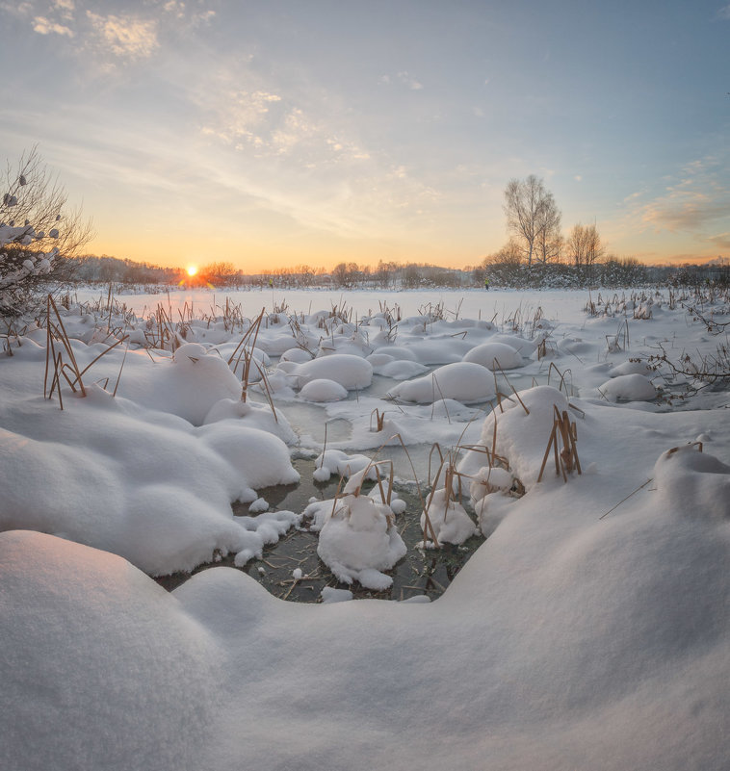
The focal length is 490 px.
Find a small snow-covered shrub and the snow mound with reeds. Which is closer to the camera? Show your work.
Small snow-covered shrub: at (361, 542), depth ≈ 225.5 cm
Snow mound with reeds: at (519, 432), depth ≈ 265.7 cm
Compare the depths: 225.5 < 265.7
Closer: small snow-covered shrub
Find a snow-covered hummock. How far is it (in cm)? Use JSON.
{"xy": [181, 382], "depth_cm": 374.7}
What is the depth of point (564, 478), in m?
2.285
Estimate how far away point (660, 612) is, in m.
1.461
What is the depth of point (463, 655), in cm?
158.3
